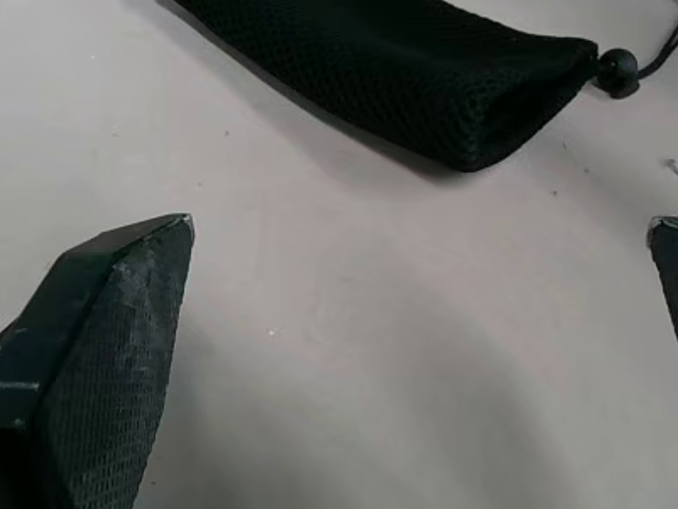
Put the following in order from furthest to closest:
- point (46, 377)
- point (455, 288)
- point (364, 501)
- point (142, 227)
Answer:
point (455, 288)
point (364, 501)
point (142, 227)
point (46, 377)

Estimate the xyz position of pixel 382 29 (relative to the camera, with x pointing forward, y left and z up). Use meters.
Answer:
(0.229, -0.015, 0.079)

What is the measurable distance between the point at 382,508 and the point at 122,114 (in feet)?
0.46

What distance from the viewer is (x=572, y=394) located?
0.502 ft

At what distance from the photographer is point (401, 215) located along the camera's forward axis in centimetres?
18.8

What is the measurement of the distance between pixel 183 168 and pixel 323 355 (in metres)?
0.07

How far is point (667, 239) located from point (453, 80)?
0.365 ft

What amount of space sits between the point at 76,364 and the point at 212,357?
0.276ft

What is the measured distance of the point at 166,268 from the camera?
0.09 meters

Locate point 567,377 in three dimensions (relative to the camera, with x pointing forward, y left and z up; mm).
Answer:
(156, -53, -29)

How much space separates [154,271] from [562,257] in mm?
129

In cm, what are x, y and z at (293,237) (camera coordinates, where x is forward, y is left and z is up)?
(17.8, 1.2, 0.5)

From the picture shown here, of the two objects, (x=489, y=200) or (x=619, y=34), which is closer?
(x=489, y=200)

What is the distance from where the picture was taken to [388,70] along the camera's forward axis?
0.20m

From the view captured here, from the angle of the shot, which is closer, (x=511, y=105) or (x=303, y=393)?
(x=303, y=393)

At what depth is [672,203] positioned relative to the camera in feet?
0.67

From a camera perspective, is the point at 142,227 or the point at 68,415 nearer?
the point at 68,415

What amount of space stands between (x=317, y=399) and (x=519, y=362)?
49 mm

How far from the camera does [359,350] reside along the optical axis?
0.16 meters

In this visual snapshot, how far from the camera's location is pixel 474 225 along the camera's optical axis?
0.619 ft

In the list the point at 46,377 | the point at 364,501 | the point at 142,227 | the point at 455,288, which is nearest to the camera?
the point at 46,377

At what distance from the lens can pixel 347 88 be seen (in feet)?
0.69

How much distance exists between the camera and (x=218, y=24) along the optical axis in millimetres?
236
